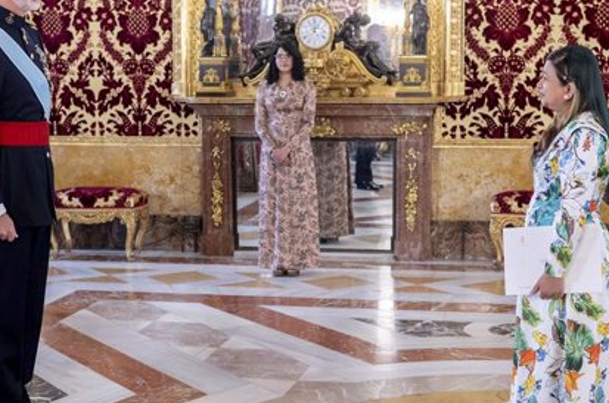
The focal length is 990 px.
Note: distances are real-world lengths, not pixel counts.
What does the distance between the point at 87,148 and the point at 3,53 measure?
16.3ft

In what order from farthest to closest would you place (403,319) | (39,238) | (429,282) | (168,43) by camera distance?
(168,43) → (429,282) → (403,319) → (39,238)

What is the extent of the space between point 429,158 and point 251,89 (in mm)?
1466

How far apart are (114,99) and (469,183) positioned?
2938mm

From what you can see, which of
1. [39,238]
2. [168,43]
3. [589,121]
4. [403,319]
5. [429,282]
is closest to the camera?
[589,121]

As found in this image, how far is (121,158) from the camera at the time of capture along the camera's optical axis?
8115 mm

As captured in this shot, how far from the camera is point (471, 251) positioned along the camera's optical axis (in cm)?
759

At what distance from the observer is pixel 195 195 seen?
8.00 metres

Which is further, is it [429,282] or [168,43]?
[168,43]

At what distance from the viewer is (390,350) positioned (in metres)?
4.74

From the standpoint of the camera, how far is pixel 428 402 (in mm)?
3902

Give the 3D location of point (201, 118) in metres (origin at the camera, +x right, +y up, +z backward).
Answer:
(-0.81, 0.64, -7.76)

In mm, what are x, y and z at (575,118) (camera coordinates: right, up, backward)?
(756, 230, -2779)

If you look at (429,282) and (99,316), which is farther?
(429,282)

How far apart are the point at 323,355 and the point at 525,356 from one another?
183 cm

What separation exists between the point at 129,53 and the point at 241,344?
3.84 m

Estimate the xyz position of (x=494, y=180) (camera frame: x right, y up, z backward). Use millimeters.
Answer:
(1443, 157, -7556)

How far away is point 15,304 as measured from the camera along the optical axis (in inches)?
132

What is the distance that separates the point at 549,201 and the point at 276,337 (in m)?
2.43

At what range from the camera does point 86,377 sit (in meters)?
4.32

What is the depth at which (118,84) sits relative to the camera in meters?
8.06

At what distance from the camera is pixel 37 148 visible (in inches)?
132

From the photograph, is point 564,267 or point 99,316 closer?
point 564,267
